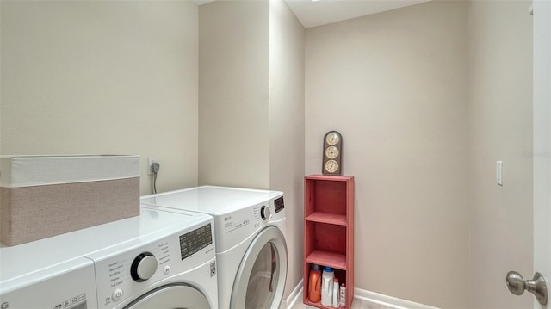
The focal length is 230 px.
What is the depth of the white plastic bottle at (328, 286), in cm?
187.4
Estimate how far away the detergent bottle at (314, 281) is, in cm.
192.7
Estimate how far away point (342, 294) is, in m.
1.854
